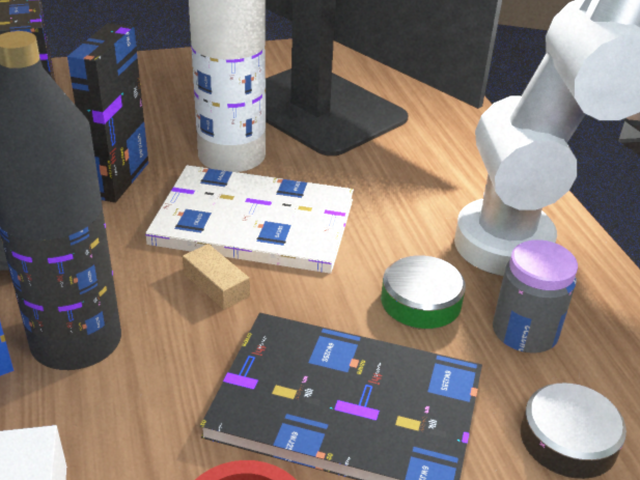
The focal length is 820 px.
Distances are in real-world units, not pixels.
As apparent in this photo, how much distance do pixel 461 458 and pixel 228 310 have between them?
28.8 cm

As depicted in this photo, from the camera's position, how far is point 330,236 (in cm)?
92.9

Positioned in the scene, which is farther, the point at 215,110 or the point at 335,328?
the point at 215,110

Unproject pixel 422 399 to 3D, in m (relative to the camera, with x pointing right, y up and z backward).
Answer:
(0.093, -0.144, -0.742)

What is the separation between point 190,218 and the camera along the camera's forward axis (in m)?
0.946

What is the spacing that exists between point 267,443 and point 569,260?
1.083 ft

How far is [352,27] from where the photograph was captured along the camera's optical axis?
3.513 ft

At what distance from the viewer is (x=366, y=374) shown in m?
0.763

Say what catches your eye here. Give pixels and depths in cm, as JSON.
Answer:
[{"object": "box", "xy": [111, 106], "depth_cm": 93.2}, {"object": "can", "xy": [573, 430], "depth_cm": 69.7}, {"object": "monitor", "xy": [384, 21], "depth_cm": 102.5}]

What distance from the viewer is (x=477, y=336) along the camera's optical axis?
32.82 inches

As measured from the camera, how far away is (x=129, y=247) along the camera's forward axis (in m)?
0.925

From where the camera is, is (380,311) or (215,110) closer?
(380,311)

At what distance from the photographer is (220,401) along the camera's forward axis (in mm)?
731

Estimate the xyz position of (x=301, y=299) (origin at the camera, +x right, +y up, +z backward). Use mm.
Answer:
(-20, -62, -868)

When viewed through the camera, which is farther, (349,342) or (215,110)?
(215,110)

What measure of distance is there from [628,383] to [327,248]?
13.32 inches

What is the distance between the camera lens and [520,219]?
88.8 centimetres

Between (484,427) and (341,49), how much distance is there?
79.0 centimetres
